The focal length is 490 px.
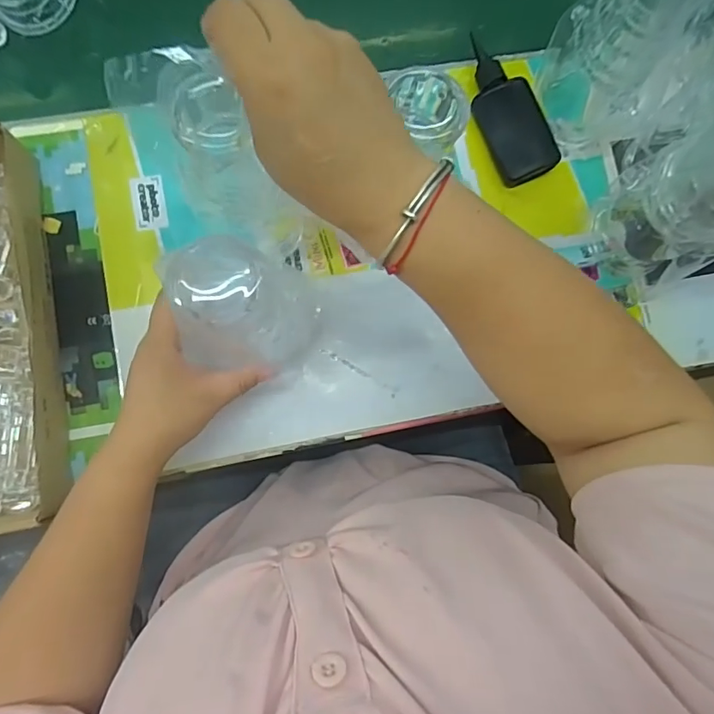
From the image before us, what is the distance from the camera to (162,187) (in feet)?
1.449

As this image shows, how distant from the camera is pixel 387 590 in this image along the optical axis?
24.0 cm

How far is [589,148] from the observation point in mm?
474

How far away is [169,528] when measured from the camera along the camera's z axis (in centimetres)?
49.4

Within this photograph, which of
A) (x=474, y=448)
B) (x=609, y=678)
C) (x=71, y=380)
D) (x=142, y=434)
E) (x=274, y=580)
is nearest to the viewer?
(x=609, y=678)

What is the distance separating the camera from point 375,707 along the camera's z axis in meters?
0.198

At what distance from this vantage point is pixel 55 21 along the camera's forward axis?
1.468 feet

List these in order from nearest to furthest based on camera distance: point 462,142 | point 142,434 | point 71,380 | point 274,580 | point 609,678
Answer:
point 609,678 < point 274,580 < point 142,434 < point 71,380 < point 462,142

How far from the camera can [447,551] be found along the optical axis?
0.823 feet

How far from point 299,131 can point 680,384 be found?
241 mm

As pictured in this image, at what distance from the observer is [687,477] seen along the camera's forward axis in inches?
8.97

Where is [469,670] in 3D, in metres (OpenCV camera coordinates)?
(0.047, 0.130, 0.202)

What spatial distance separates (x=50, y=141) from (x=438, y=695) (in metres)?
0.508

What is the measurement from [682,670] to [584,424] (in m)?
0.123

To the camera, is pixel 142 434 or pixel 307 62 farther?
pixel 142 434

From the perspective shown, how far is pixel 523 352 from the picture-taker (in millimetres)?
280

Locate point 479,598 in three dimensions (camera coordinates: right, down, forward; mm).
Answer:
(57, 112, 225)

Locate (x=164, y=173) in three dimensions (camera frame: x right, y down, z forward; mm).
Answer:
(-176, -167, 443)

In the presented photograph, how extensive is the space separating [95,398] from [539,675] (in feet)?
1.264

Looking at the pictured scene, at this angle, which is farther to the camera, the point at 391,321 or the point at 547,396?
the point at 391,321

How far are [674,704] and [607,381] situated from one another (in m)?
0.143

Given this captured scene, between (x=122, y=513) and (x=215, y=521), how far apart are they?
7.57 inches

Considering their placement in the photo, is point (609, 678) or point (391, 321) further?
point (391, 321)
